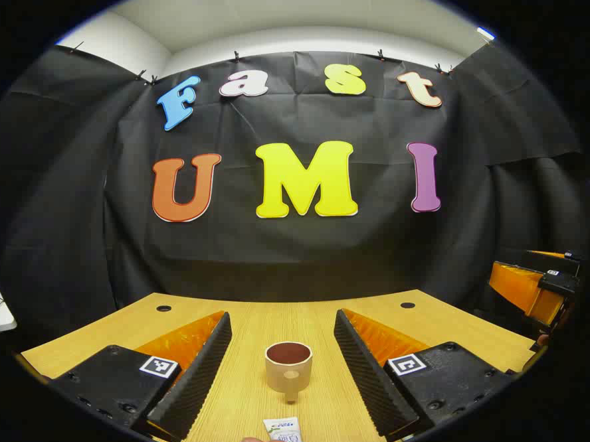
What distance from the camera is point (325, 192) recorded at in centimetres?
71.0

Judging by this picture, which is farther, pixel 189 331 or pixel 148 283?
pixel 148 283

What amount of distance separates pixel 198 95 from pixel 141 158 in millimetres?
430

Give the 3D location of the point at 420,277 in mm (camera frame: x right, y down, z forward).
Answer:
(495, 245, 698)

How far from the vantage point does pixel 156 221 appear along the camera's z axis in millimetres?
701

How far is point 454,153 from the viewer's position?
2.350 ft

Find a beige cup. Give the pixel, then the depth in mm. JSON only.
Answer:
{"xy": [289, 371], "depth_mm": 230}

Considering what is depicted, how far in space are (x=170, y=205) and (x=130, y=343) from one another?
0.58m

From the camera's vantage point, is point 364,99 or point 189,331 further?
point 364,99

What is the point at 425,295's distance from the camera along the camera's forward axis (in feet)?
2.02

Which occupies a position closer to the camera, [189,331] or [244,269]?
[189,331]

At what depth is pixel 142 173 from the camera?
0.71 metres

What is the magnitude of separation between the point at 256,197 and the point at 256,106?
44.2 centimetres

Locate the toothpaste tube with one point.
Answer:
[286,432]

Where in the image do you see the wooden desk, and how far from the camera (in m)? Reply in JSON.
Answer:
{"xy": [260, 322], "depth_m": 0.517}

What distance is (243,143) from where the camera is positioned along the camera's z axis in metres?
0.74

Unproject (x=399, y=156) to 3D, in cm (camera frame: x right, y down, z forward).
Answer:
(41.0, -28.9, 72.5)

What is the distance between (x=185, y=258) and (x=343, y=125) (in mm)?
825

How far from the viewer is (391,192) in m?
0.71

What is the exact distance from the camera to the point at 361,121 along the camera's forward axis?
73.7 centimetres
